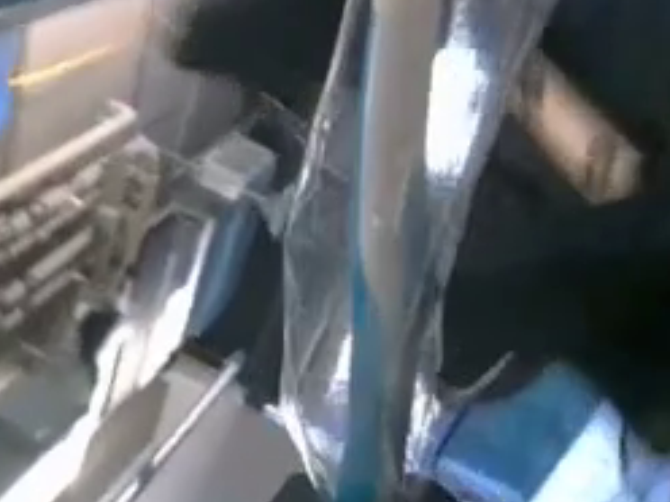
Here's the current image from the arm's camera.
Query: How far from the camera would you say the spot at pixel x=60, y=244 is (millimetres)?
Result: 3777 millimetres or so.
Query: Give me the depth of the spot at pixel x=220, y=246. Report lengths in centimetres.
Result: That's 470.9 centimetres.
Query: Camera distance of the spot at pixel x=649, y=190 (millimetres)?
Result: Its depth is about 167 millimetres.
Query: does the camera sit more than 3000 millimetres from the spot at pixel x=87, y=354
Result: Yes
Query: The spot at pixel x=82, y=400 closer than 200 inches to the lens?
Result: Yes
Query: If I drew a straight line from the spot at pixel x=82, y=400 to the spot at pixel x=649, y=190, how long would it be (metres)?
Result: Just about 3.858 metres.
